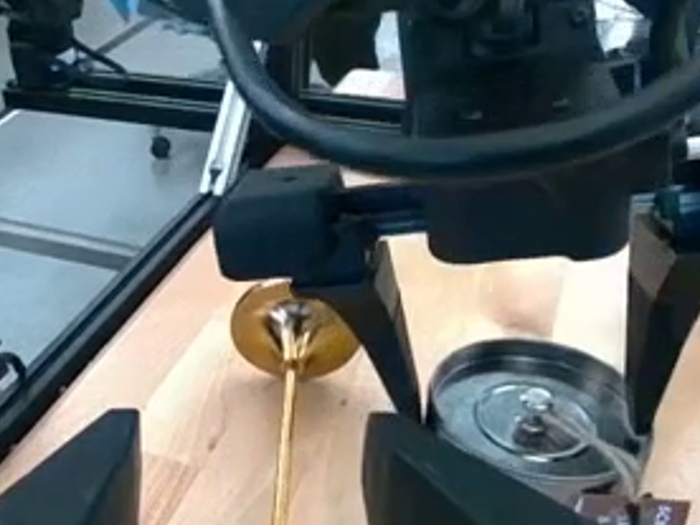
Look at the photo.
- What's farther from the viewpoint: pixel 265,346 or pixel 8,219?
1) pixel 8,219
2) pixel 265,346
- 1
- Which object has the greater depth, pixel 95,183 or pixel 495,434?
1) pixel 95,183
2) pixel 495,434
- 1
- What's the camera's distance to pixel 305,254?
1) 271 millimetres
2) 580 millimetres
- 1
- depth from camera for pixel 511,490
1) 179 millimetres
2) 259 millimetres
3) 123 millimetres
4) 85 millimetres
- 4
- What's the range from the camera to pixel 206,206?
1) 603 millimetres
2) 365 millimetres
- 1
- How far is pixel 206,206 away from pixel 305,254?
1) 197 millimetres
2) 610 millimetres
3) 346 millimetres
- 3
